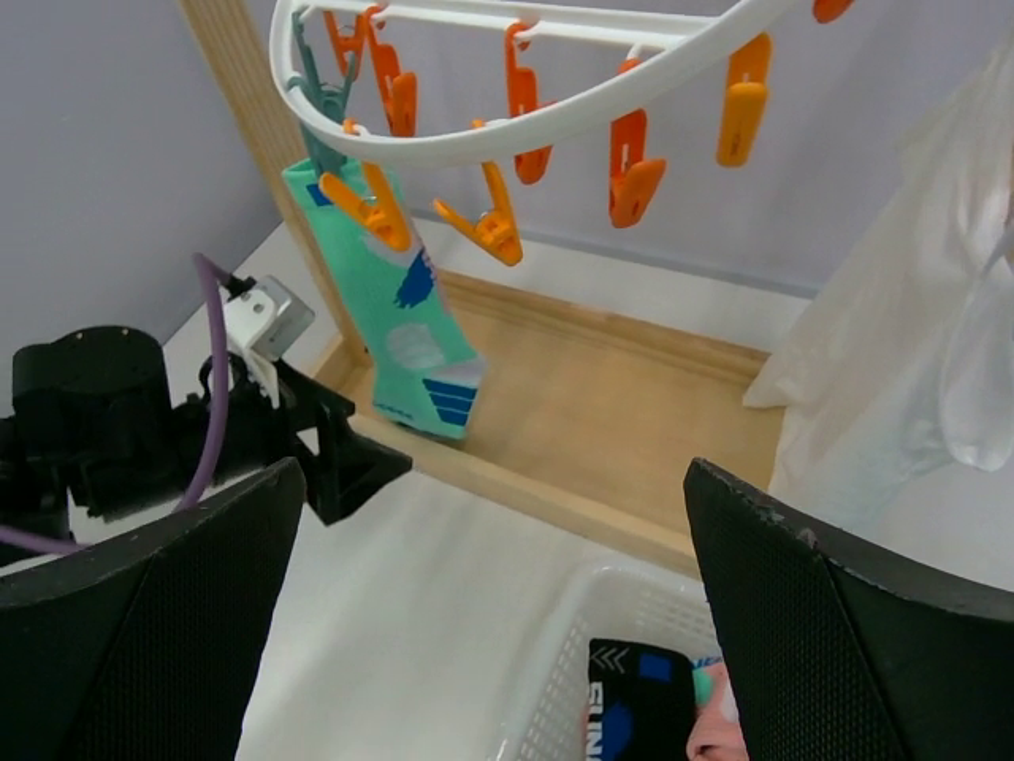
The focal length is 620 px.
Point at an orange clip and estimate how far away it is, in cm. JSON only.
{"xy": [636, 178], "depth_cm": 26.2}
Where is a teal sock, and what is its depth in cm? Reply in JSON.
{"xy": [431, 371], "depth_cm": 52.5}
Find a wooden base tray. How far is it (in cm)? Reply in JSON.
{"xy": [596, 408], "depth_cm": 67.0}
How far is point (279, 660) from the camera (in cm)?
55.4
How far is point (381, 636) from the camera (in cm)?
55.5
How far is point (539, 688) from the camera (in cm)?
41.9
